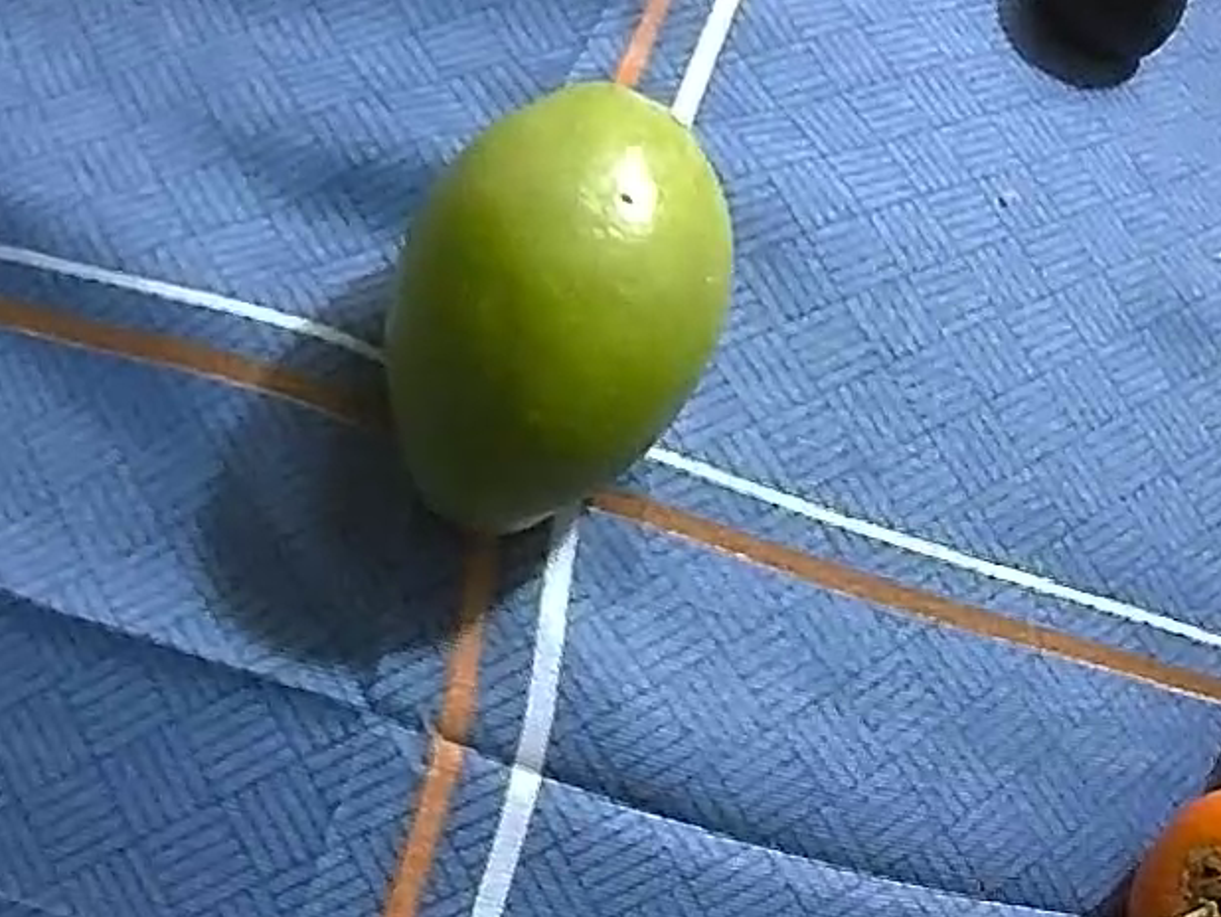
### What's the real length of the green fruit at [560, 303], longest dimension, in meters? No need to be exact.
About 0.05 meters.

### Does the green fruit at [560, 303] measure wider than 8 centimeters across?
No.

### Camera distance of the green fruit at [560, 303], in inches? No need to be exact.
About 5 inches.

